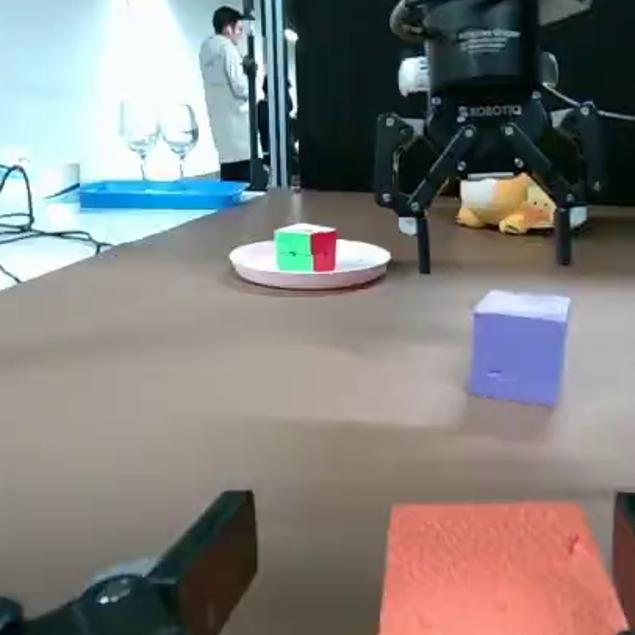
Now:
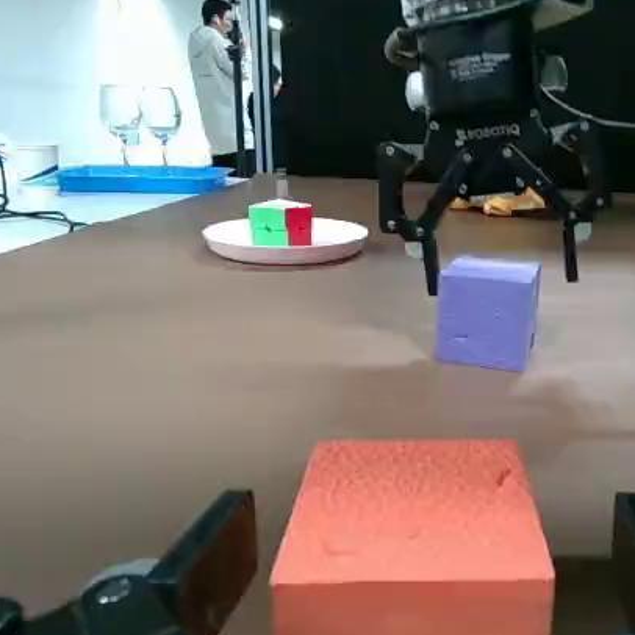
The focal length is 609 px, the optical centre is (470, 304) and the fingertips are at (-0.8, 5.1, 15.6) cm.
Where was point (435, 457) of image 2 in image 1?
[507, 523]
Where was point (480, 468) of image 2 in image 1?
[551, 534]
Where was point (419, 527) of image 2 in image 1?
[505, 598]
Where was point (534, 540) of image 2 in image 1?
[611, 611]
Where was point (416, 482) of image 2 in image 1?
[494, 550]
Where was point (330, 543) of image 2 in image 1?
[425, 616]
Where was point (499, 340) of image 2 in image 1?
[533, 376]
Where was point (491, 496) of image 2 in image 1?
[565, 564]
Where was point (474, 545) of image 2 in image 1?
[559, 616]
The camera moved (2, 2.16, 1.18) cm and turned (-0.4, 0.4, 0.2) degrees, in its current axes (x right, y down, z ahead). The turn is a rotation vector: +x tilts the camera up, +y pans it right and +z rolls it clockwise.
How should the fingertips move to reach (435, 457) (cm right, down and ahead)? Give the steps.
Same point in image 1: (507, 523)
Lens distortion: small
Without the rotation = (507, 523) rotated by (0.4, -0.4, -0.2) degrees = (503, 518)
Parallax in x = 503 - 435 = 68 px
Pixels from centre = 503 - 470 = 33 px
Depth = (focal length * move right - pixels from centre * move ahead) / parallax = (609 * 2 - 33 * 1.18) / 68 = (1218 - 38.94) / 68 = 1179.06 / 68 = 17.3 cm
Right of the camera = (x - centre x) * depth / focal length = (435 - 470) * 17.3 / 609 = -1.0 cm
Down from the camera = (y - centre y) * depth / focal length = (457 - 304) * 17.3 / 609 = 4.3 cm
Offset = (right, down, depth) - fingertips = (-1.0, 4.3, 17.3) - (-0.8, 5.1, 15.6) = (-0.2, -0.8, 1.7) cm
Would the fingertips close on that exact spot? no
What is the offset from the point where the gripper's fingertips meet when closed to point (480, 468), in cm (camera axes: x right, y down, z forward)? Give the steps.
Same point in image 1: (551, 534)
Lens distortion: small
Without the rotation = (551, 534) rotated by (0.4, -0.4, -0.2) degrees = (547, 529)
Parallax in x = 547 - 480 = 67 px
Pixels from centre = 547 - 470 = 77 px
Depth = (focal length * move right - pixels from centre * move ahead) / parallax = (609 * 2 - 77 * 1.18) / 67 = (1218 - 90.86) / 67 = 1127.14 / 67 = 16.8 cm
Right of the camera = (x - centre x) * depth / focal length = (480 - 470) * 16.8 / 609 = 0.3 cm
Down from the camera = (y - centre y) * depth / focal length = (468 - 304) * 16.8 / 609 = 4.5 cm
Offset = (right, down, depth) - fingertips = (0.3, 4.5, 16.8) - (-0.8, 5.1, 15.6) = (1.1, -0.6, 1.2) cm
Would the fingertips close on that exact spot? maybe
